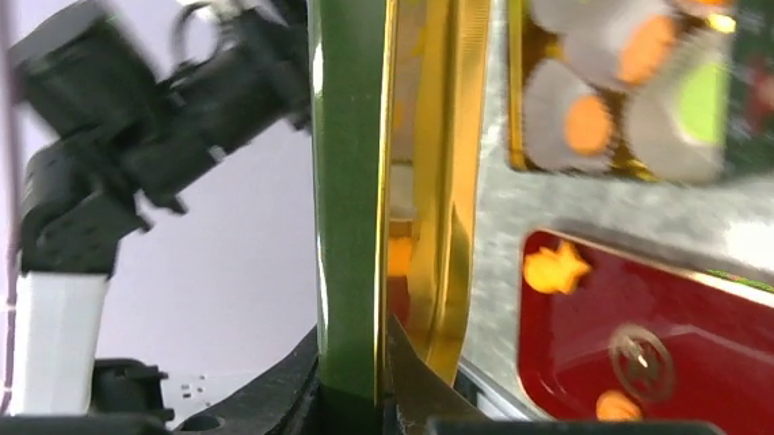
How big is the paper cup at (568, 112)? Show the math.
Physical size: about 7.2 cm
Endpoints: (567, 168), (570, 71)
Size in the image = sqrt((570 - 567)^2 + (168 - 71)^2) = 97 px
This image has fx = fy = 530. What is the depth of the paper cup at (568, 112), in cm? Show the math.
Distance from the camera = focal length * physical size / size in the image = 530 * 7.2 / 97 = 39.3 cm
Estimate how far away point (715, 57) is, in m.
0.285
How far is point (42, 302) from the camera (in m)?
0.358
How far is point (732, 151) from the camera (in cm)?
28.9
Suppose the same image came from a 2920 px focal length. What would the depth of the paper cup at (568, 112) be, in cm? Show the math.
Distance from the camera = focal length * physical size / size in the image = 2920 * 7.2 / 97 = 216.7 cm
